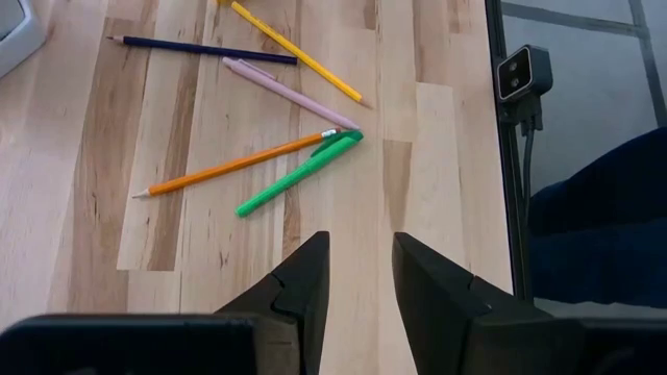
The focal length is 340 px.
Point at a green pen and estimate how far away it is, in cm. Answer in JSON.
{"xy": [341, 142], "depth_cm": 32.4}
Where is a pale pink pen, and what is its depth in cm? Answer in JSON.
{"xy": [242, 68], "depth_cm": 32.9}
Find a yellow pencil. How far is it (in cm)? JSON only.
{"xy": [297, 52], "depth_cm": 34.3}
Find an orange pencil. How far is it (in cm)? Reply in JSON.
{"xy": [189, 180], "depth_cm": 29.6}
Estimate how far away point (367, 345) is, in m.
0.303
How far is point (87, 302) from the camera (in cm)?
26.7
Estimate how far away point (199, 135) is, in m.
0.311
